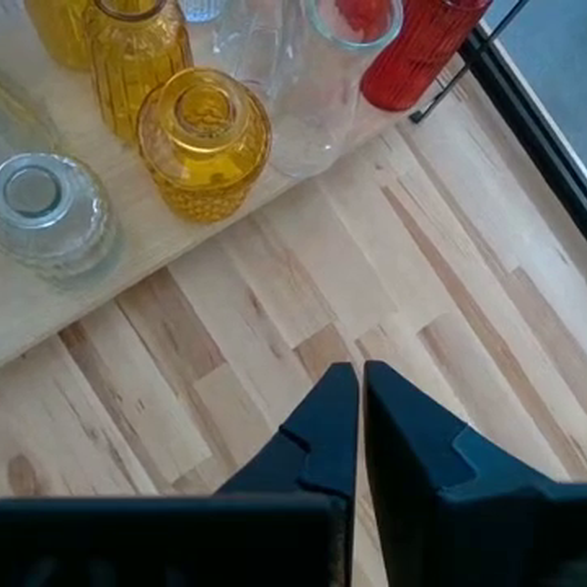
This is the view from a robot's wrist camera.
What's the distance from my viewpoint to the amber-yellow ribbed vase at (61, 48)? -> about 33.1 cm
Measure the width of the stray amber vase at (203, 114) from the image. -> about 7.0 cm
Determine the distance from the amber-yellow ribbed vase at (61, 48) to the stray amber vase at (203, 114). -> about 13.5 cm
